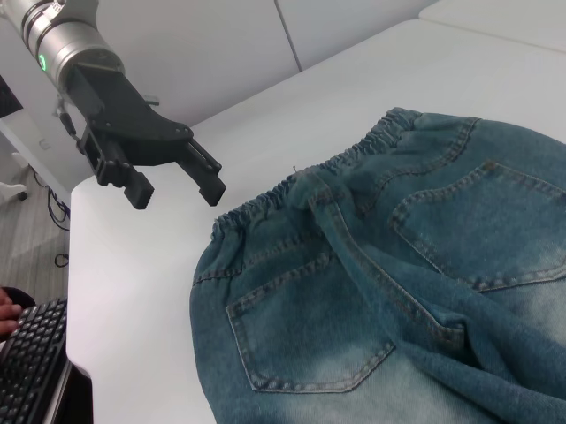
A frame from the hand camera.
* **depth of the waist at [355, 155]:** 52.4 cm
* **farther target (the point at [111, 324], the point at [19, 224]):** the point at [19, 224]
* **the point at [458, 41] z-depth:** 71.3 cm
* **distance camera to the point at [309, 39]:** 82.6 cm
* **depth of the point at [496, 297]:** 34.6 cm
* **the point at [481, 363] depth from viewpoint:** 29.7 cm
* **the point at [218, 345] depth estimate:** 39.6 cm
